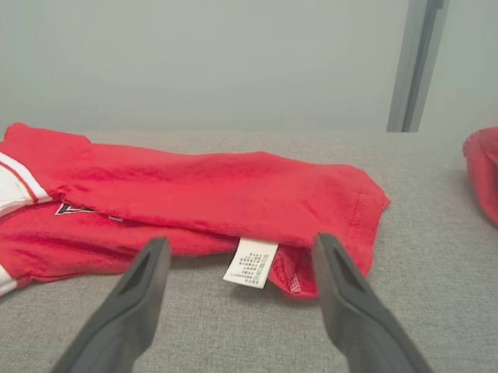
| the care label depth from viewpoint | 8.2in |
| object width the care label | 0.9in |
